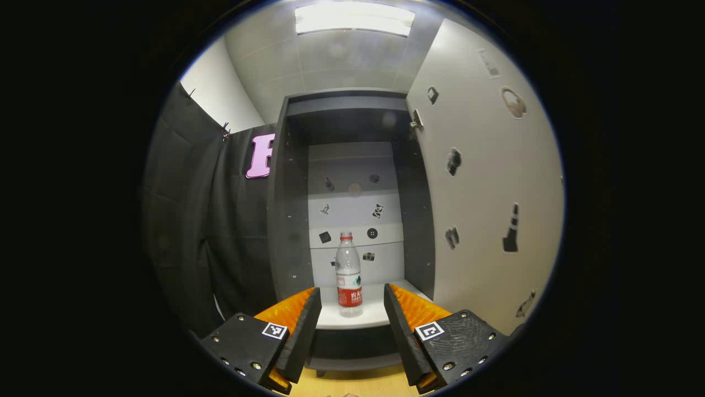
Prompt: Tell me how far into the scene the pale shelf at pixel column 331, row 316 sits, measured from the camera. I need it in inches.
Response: About 13.3 inches.

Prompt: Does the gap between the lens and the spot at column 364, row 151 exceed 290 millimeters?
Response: Yep.

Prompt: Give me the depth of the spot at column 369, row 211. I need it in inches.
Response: About 25.1 inches.

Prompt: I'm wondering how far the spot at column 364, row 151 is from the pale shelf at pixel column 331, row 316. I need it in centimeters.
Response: About 63.6 centimeters.

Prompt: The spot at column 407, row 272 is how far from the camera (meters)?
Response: About 0.542 meters.

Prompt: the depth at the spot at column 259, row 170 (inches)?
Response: About 33.3 inches.

